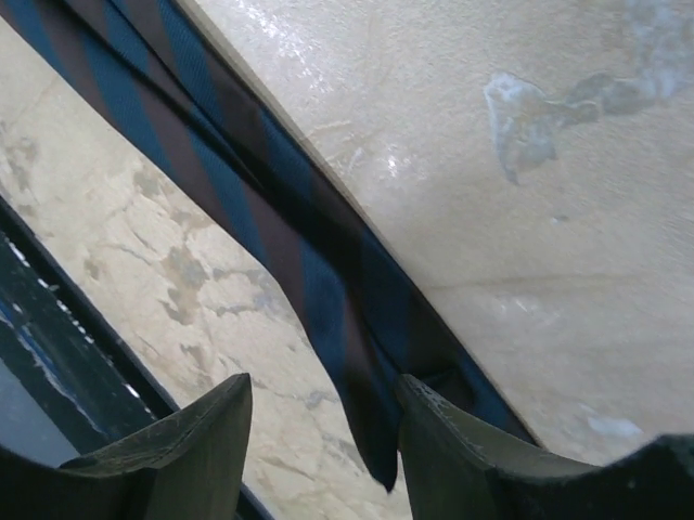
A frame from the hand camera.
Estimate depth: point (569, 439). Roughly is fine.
18 cm
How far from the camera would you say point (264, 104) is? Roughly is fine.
18 cm
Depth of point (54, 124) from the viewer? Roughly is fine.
24 cm
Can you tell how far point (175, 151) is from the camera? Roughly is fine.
20 cm
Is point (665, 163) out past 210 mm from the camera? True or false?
false
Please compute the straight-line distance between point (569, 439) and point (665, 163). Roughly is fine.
11 cm
